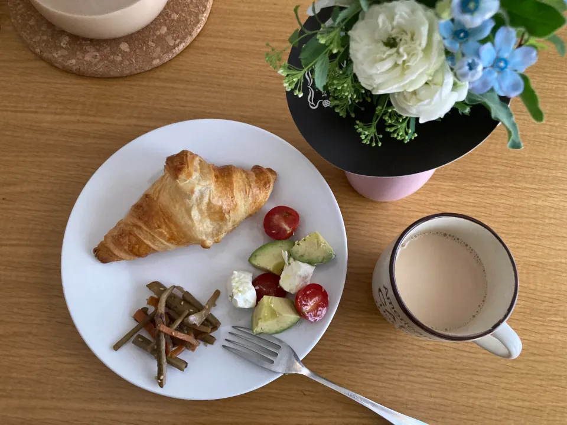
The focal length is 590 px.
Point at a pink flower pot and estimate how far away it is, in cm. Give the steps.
Location: (388, 185)
Opposite edges: (353, 186), (426, 182)
Apparent size = sqrt((426 - 353)^2 + (186 - 182)^2) = 73 px
True size: about 6.0 cm
Distance = focal length * true size / apparent size = 590 * 6.0 / 73 = 48.5 cm
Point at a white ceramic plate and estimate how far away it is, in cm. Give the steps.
Location: (191, 264)
Opposite edges: (89, 346), (302, 155)
Apparent size = sqrt((302 - 89)^2 + (346 - 155)^2) = 286 px
True size: about 24.2 cm
Distance = focal length * true size / apparent size = 590 * 24.2 / 286 = 49.9 cm
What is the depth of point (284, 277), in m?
0.473
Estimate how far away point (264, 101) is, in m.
0.547
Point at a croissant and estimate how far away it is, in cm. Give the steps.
Location: (187, 207)
Opposite edges: (93, 249), (272, 170)
Apparent size = sqrt((272 - 93)^2 + (249 - 170)^2) = 196 px
True size: about 16.2 cm
Distance = focal length * true size / apparent size = 590 * 16.2 / 196 = 48.8 cm
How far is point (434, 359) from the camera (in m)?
0.487
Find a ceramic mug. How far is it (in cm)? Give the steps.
Location: (496, 286)
Opposite edges: (385, 249), (521, 342)
Apparent size = sqrt((521 - 385)^2 + (342 - 249)^2) = 165 px
True size: about 11.9 cm
Distance = focal length * true size / apparent size = 590 * 11.9 / 165 = 42.6 cm
